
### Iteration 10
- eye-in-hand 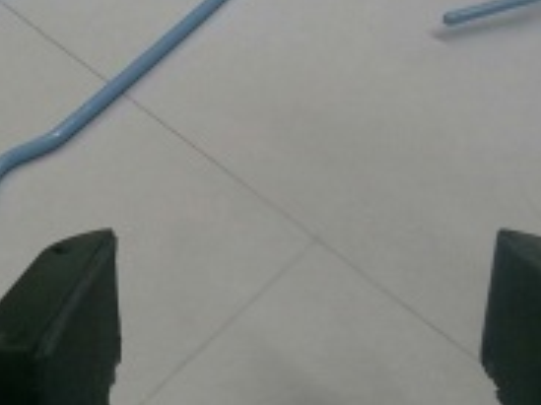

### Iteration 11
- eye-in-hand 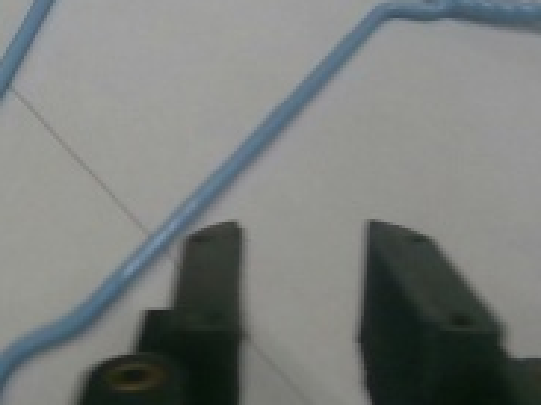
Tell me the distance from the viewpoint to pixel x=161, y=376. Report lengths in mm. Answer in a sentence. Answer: From where the picture was taken, pixel x=161, y=376 is about 69 mm away.
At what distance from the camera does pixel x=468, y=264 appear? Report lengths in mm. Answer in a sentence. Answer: In this image, the depth of pixel x=468, y=264 is roughly 157 mm.
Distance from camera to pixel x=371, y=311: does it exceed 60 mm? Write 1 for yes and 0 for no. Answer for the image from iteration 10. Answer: 1
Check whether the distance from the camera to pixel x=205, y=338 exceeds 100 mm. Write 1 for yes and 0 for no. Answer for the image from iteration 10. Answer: 1
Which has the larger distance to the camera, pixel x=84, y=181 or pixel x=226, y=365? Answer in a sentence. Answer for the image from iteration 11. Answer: Of pixel x=84, y=181 and pixel x=226, y=365, the more distant from the viewpoint is pixel x=84, y=181.
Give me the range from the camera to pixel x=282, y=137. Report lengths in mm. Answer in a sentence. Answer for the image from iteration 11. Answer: Pixel x=282, y=137 appears at a camera distance of 173 mm.
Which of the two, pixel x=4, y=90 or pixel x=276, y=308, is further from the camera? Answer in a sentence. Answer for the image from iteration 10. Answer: Of pixel x=4, y=90 and pixel x=276, y=308, the one sitting further away is pixel x=4, y=90.
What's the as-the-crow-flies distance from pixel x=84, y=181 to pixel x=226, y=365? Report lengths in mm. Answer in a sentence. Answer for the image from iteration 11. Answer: The straight-line distance between pixel x=84, y=181 and pixel x=226, y=365 is 104 mm.
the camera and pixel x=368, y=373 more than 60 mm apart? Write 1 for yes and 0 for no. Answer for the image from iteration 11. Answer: 1
